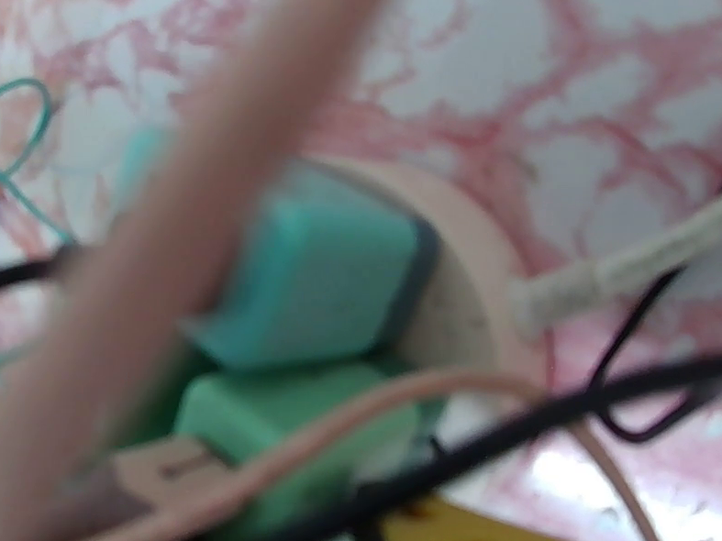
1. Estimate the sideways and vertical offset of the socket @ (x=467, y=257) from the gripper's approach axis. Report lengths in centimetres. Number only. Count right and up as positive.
(+3.5, +2.5)
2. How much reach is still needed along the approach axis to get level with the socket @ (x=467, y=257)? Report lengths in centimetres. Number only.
4.1
